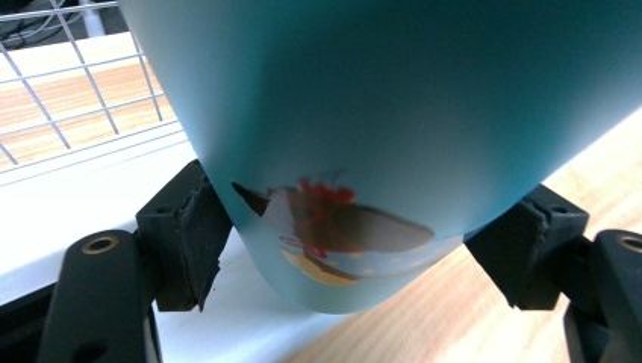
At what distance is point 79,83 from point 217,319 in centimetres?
21.3

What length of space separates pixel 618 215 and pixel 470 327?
0.14 meters

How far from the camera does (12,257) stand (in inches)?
5.93

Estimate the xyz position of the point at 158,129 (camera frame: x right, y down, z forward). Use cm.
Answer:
(-10.5, -3.4, 21.2)

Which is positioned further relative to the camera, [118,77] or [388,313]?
[118,77]

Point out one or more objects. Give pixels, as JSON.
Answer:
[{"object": "cup", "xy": [364, 136]}]

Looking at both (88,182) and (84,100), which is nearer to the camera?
(88,182)

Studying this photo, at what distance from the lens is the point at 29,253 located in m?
0.15

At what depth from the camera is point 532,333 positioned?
0.16 m

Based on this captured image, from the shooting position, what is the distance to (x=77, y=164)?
0.19 m

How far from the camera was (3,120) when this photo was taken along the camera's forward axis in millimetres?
213

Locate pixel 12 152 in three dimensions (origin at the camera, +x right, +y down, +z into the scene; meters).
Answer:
(-0.187, -0.018, 0.198)

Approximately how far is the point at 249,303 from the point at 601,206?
236 millimetres

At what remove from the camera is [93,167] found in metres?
0.19

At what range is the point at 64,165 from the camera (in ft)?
0.61

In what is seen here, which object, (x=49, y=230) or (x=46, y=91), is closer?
(x=49, y=230)

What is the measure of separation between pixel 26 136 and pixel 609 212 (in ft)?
1.25

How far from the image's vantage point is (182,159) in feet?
0.64
